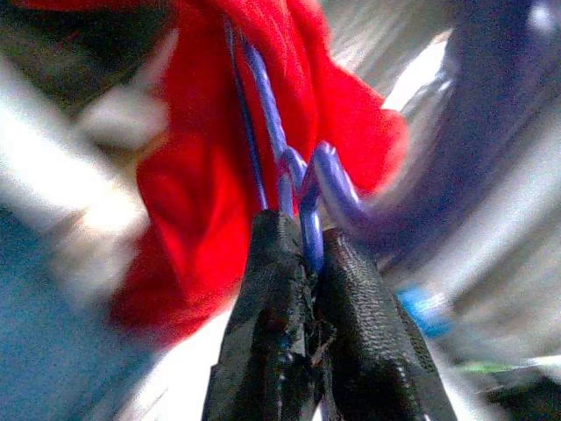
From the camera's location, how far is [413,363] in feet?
0.183

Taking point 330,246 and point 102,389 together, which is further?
point 102,389

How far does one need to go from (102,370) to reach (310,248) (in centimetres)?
31.1

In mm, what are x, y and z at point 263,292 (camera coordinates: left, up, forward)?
(3, -15, 64)

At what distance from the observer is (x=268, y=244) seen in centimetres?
7.5

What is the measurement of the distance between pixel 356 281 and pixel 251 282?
0.065 feet

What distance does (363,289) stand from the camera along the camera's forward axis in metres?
0.066

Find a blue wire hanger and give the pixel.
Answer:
(338, 189)

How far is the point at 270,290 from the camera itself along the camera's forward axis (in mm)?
63

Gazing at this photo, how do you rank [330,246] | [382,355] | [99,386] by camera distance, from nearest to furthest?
[382,355] → [330,246] → [99,386]

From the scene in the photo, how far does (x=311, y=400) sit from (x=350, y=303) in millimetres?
17

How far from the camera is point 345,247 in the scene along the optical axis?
0.076 m

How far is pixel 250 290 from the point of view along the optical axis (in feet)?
0.217

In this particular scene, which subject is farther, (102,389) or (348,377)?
(102,389)

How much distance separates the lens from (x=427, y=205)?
0.063 meters

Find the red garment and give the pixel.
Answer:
(202,193)

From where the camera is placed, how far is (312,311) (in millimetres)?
66

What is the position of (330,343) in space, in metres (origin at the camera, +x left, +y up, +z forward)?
(-0.009, -0.024, 0.063)

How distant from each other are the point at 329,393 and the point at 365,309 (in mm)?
15
